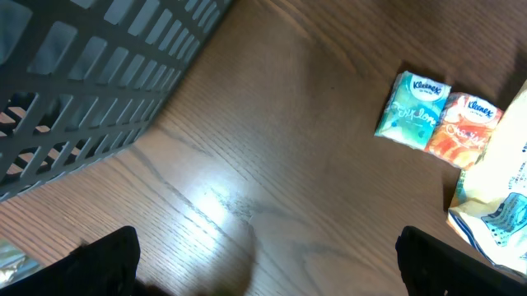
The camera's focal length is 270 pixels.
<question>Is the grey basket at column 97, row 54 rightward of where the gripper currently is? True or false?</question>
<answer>false</answer>
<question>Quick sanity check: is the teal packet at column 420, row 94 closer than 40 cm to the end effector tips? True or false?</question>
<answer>true</answer>
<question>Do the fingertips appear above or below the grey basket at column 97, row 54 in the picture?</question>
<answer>below</answer>
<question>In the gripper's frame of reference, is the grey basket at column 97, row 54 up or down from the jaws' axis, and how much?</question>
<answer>up: 5.4 cm</answer>
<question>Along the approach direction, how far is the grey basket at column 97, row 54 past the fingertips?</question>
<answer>8.9 cm</answer>
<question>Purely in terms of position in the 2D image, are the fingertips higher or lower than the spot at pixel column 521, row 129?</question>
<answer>lower</answer>
